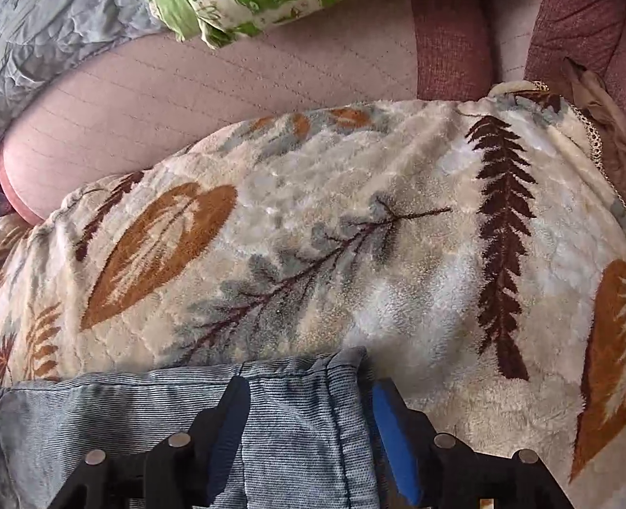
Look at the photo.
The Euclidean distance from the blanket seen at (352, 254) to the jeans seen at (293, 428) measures 9.9 centimeters.
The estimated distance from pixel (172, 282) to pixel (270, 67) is 21.9 centimeters.
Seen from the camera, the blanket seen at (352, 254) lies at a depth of 17.0 centimeters.
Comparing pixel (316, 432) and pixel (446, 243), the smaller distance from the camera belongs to pixel (316, 432).
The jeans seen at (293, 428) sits 11.8 centimeters from the camera.
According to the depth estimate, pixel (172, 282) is 19.5 centimeters from the camera.
